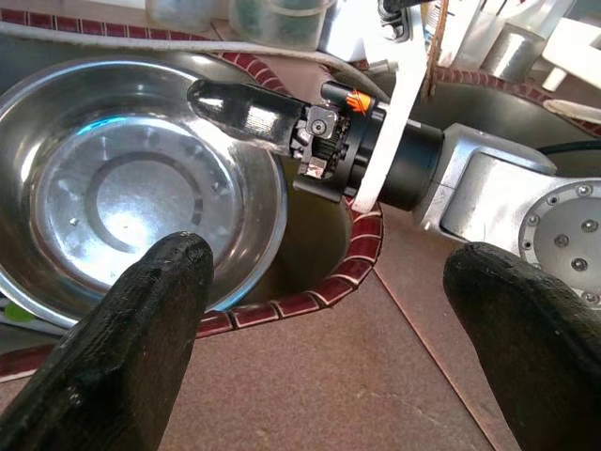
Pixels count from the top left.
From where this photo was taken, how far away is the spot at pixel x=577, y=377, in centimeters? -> 5.8 cm
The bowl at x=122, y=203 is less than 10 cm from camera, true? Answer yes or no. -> no
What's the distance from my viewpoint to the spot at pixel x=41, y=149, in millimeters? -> 201 mm
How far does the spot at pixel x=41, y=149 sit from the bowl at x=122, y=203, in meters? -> 0.049 m
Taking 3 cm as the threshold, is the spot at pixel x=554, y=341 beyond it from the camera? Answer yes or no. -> yes
